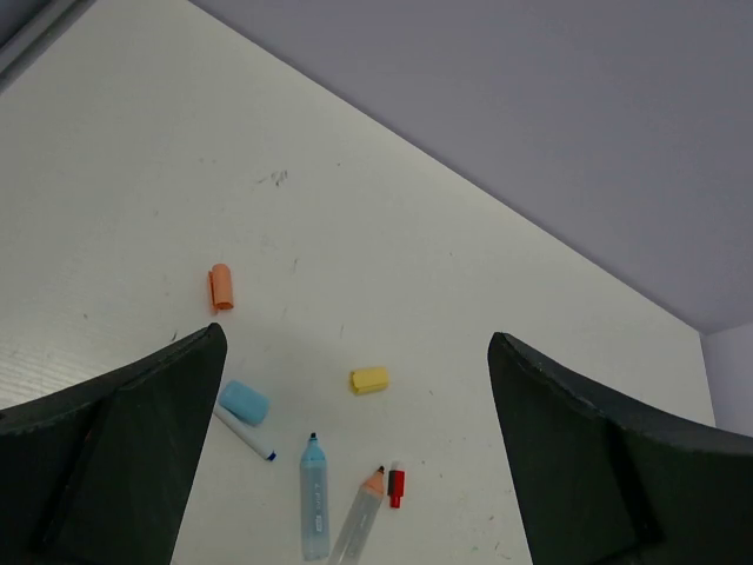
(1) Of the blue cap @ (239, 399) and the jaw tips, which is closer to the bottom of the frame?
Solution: the blue cap @ (239, 399)
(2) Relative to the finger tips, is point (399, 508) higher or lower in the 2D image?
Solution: lower
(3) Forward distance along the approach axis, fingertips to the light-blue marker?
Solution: ~2.3 cm
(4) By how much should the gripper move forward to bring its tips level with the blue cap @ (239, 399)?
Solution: ~9.3 cm
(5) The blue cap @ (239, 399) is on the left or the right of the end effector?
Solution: left
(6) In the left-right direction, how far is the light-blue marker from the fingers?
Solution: 4.8 cm left
